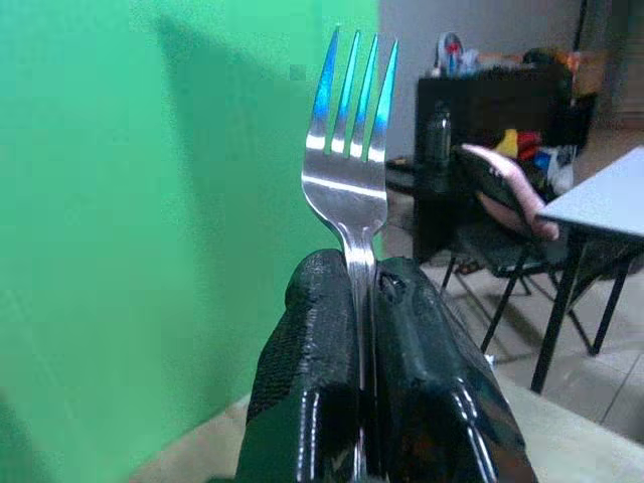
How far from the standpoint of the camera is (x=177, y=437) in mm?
370

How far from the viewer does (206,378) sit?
0.374 meters

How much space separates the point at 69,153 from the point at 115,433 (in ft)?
0.722

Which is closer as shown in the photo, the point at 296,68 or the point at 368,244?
the point at 368,244

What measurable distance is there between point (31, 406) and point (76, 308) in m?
0.072

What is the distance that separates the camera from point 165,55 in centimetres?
27.7

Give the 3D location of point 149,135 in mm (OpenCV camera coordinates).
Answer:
(-125, -76, 284)

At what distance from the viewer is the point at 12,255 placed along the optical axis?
24.5 centimetres

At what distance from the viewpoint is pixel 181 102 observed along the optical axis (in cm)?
29.3

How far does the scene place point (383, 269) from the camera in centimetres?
8.8

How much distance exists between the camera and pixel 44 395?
0.912ft

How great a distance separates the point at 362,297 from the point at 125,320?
10.65 inches

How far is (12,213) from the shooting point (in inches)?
9.44

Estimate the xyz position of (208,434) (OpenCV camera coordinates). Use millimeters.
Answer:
(-111, 179, 380)

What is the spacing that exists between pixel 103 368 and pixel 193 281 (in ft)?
0.300

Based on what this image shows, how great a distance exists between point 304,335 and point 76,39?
0.875 ft

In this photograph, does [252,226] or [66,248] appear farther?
[252,226]

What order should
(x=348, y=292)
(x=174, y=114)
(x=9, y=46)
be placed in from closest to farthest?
(x=348, y=292) < (x=9, y=46) < (x=174, y=114)

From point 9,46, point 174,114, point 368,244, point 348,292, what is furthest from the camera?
point 174,114

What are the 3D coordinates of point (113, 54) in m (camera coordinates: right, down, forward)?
(-0.136, -0.120, 0.255)

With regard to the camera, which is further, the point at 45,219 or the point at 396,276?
the point at 45,219

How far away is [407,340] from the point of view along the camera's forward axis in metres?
0.063
